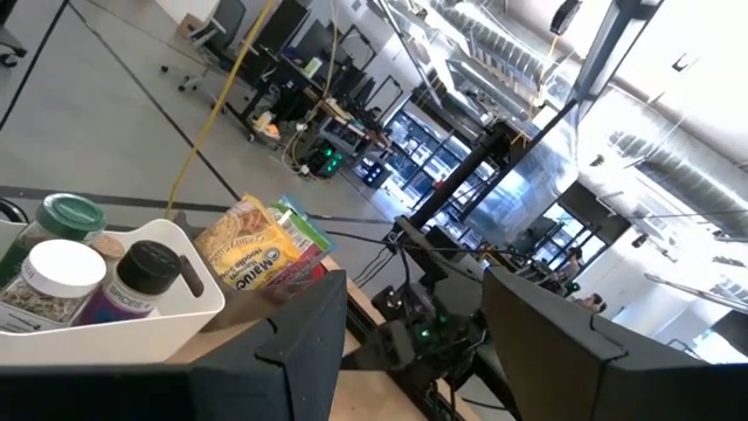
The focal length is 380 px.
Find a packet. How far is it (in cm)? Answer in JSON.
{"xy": [248, 249], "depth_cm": 49.6}
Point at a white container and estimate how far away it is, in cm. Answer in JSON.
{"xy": [142, 340], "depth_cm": 32.4}
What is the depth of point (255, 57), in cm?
450.5
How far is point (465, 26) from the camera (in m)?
4.47
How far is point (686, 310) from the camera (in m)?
4.42
